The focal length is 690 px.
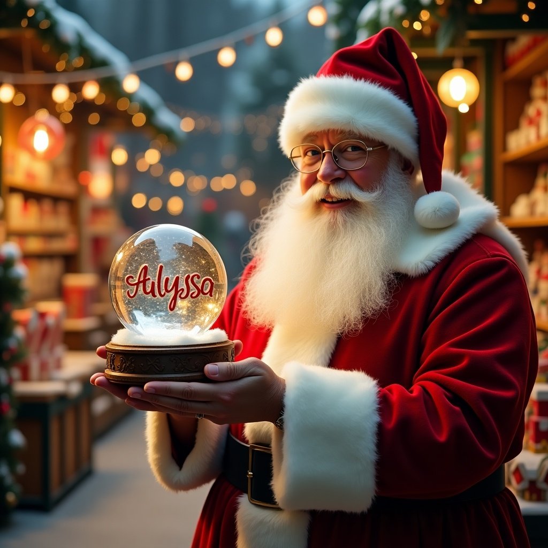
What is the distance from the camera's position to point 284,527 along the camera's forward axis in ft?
5.04

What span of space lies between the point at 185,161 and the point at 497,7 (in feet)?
27.7

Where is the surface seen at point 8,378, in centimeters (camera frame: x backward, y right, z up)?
(-411, -158, -62)

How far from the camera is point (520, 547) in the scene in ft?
5.21

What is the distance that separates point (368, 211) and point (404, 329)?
0.35 m

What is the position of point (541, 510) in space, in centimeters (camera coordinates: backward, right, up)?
(-228, 88, -78)

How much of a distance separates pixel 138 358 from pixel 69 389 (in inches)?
146

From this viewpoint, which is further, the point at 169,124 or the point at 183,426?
the point at 169,124

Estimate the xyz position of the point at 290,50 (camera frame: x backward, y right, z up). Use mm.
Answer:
(-12891, 304, 4175)

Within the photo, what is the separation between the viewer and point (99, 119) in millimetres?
7875

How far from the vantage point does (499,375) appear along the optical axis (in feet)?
4.45

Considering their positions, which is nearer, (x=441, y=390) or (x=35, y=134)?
(x=441, y=390)

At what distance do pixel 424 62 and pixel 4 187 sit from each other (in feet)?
10.6

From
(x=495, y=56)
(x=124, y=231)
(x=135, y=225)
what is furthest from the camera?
(x=135, y=225)

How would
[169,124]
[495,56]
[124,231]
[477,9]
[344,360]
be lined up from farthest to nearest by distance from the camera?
[124,231]
[169,124]
[495,56]
[477,9]
[344,360]

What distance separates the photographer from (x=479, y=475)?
1.35 meters

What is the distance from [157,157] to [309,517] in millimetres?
10221

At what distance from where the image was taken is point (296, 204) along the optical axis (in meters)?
1.88

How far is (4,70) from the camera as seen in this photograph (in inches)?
231

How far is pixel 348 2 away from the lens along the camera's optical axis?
573 centimetres

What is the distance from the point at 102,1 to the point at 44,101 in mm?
5551

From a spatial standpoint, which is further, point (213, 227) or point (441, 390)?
point (213, 227)

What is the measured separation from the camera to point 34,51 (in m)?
6.05
